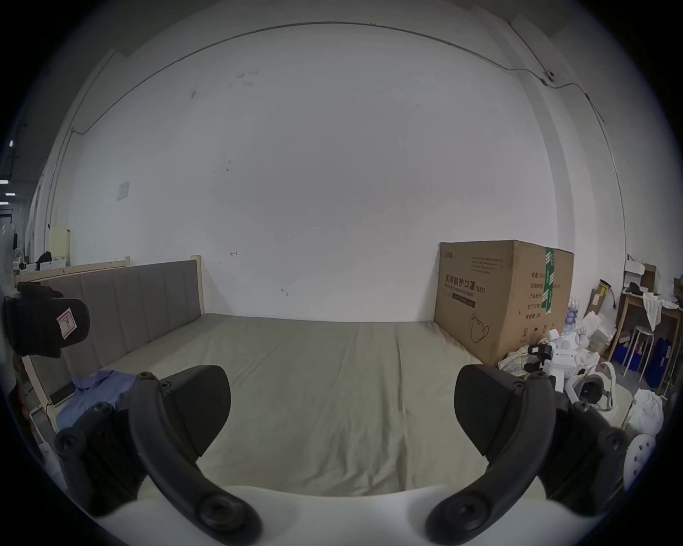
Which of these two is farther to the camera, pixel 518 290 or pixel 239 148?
pixel 239 148

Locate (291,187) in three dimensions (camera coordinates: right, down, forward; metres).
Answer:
(-0.289, -0.499, 1.083)

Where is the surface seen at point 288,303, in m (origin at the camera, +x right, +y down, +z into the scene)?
(-0.313, 0.177, 1.157)

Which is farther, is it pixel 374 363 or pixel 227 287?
pixel 227 287

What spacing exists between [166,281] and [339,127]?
1.322 metres

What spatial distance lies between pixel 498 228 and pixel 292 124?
1531mm

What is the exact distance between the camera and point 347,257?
113.5 cm

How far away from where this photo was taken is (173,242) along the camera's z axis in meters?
1.097

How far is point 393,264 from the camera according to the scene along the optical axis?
1.144 m

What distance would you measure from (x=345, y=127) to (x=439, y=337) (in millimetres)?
1328

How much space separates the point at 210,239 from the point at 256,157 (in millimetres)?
592

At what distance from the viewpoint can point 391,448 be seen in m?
0.322

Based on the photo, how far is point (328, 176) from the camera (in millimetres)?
1080

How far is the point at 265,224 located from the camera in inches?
43.47

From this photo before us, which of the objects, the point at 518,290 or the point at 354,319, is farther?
the point at 354,319

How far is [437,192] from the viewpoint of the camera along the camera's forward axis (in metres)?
1.091

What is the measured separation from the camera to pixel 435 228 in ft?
3.674

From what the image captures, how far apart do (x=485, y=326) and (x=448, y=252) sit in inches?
19.68

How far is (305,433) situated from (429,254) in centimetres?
110.0

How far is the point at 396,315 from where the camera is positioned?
1.177 m

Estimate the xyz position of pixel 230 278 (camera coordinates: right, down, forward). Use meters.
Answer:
(-0.687, 0.032, 1.134)
